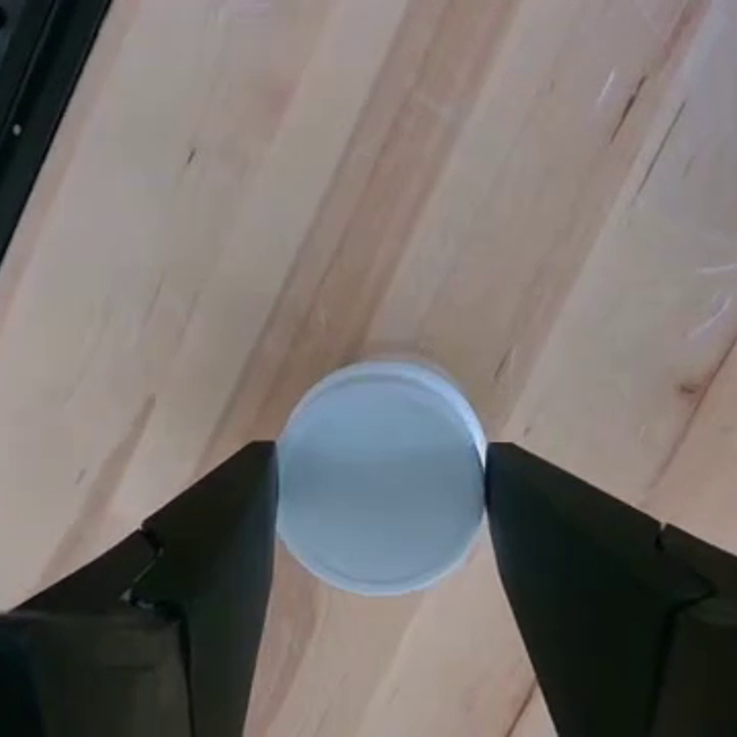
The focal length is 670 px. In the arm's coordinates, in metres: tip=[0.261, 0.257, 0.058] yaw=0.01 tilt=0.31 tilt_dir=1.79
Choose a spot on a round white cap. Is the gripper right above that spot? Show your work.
Round white cap: at (293, 492)
Going straight down, the gripper lands at: (394, 478)
Error right in the picture ≈ -0.016 m
Error up in the picture ≈ -0.003 m
Picture right, in the arm's axes = (cos(yaw), sin(yaw)) = (cos(0.01), sin(0.01)) = (1.000, 0.010)
Picture up, in the arm's axes = (-sin(yaw), cos(yaw)) = (-0.010, 1.000)
Move = error right * picture right + error up * picture up = -0.016 * (1.000, 0.010) + (-0.003) * (-0.010, 1.000) = (-0.016, -0.003) m
Target = tip + move = (0.261, 0.257) + (-0.016, -0.003) = (0.245, 0.254) m
Distance to move = sqrt((-0.016)^2 + (-0.003)^2) = 0.016 m
Lined up (within 0.02 m)? 0.016 < 0.02, so yes
